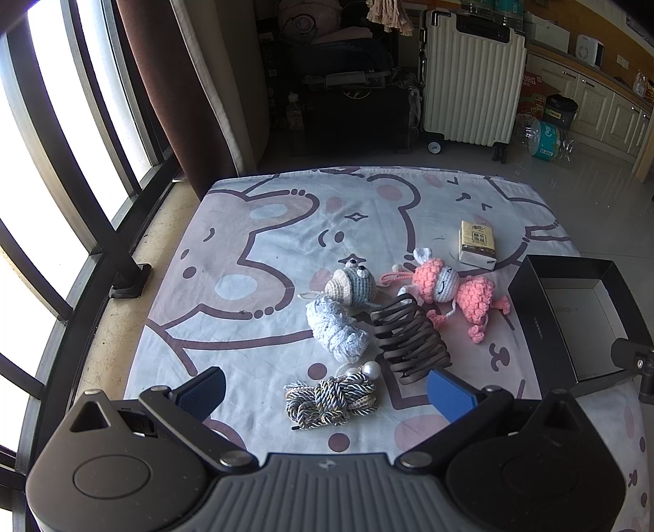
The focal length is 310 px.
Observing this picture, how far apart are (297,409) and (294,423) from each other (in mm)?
35

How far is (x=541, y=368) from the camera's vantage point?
0.932ft

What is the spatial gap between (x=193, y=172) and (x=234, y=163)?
0.090 metres

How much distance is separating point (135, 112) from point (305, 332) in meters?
0.615

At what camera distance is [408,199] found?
1.658 feet

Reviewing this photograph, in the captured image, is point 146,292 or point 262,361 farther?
point 146,292

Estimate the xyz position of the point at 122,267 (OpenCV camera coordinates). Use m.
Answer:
(-0.369, -0.057, 0.464)

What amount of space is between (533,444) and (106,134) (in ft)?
2.161

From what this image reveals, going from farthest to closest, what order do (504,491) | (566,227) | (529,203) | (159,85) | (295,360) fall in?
(566,227) > (529,203) > (159,85) > (295,360) > (504,491)

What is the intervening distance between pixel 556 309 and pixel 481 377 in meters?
0.175

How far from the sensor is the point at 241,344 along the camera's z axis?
1.167ft

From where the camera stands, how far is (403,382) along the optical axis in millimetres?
280

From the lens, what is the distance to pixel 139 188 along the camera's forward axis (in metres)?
0.516

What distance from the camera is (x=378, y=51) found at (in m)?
0.717

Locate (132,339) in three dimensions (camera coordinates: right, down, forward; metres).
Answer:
(-0.327, 0.068, 0.439)

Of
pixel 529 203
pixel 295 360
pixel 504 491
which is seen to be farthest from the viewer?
pixel 529 203

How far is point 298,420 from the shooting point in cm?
26.4

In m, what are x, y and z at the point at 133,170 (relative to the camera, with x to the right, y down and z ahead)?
(-0.423, -0.282, 0.530)

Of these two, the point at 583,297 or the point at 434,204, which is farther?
the point at 434,204

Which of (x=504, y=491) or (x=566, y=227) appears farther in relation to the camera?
(x=566, y=227)

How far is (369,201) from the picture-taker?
0.506 metres

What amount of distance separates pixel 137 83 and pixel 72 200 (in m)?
0.344

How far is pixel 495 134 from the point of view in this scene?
0.859 metres
